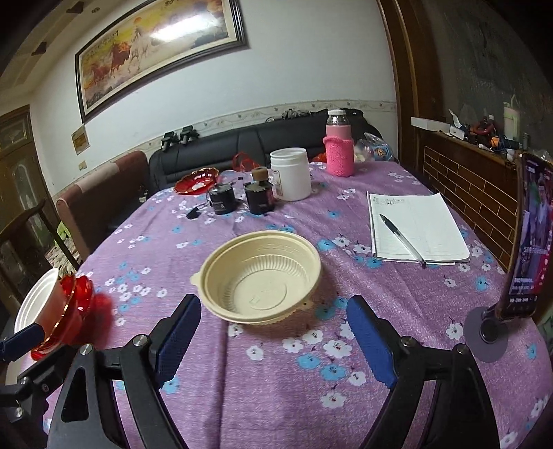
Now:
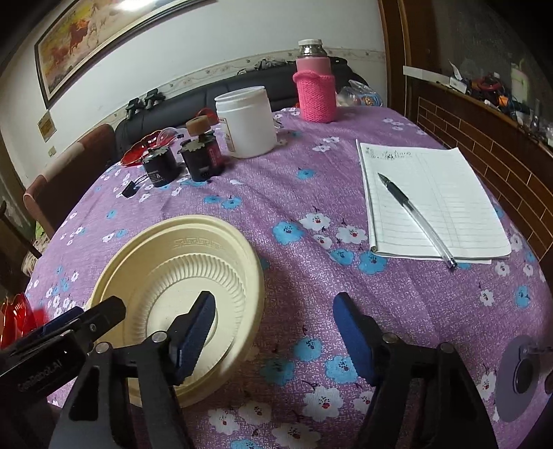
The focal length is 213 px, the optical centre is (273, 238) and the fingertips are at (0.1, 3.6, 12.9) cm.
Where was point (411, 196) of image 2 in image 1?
[400, 227]
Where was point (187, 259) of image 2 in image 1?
[263, 258]
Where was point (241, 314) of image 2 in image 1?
[304, 285]
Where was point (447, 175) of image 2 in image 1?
[427, 213]
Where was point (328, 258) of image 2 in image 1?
[349, 257]
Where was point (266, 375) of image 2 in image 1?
[318, 315]
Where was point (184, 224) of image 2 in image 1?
[267, 235]
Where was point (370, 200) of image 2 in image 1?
[374, 230]
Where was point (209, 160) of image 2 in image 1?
[266, 200]
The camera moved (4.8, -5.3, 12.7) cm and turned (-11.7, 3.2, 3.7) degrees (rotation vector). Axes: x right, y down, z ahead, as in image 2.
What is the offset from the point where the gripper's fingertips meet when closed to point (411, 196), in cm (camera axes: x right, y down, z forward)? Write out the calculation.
Match in image 1: (400, 227)
Lens distortion: too large to triangulate
Estimated depth: about 19.2 cm
Right of the camera: about 15.1 cm
Down from the camera: about -4.6 cm
Offset = (right, down, depth) - fingertips = (15.1, -4.6, 19.2) - (0.1, 3.6, 12.9) = (15.0, -8.2, 6.3) cm
Between the fingers? no
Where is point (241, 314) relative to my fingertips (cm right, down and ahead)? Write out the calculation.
Match in image 1: (304, 285)
Lens distortion: small
With the camera's turn undone = (304, 285) rotated by (11.7, -3.2, -3.7) degrees = (293, 239)
Disparity in y = 239 - 314 = -75 px
Pixels from centre = 239 - 238 = 1 px
Depth = (focal length * move down - pixels from centre * move ahead) / disparity = (213 * (-5.3) - 1 * 12.7) / (-75) = (-1128.9 - 12.7) / (-75) = -1141.6 / (-75) = 15.2 cm
Right of the camera: about -2.4 cm
Down from the camera: about 5.7 cm
Offset = (right, down, depth) - fingertips = (-2.4, 5.7, 15.2) - (0.1, 3.6, 12.9) = (-2.5, 2.1, 2.3) cm
Between the fingers? no
